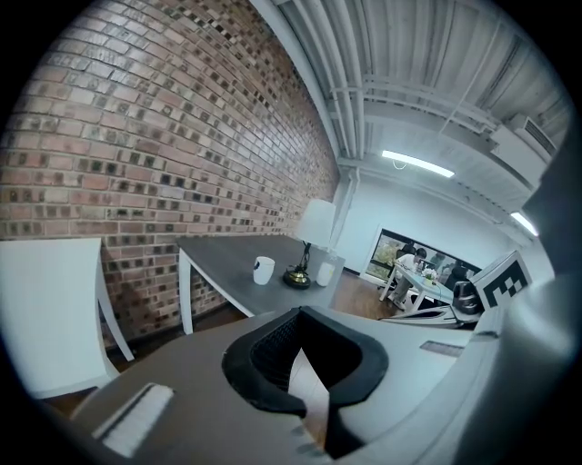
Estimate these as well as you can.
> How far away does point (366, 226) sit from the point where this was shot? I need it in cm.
About 311.1 centimetres
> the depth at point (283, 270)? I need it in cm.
About 70.0 centimetres
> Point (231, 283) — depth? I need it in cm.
About 44.7 centimetres
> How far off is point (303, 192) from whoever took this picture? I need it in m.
About 1.778 metres
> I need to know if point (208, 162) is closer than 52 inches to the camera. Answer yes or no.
Yes
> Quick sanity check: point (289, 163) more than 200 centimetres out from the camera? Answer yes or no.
No
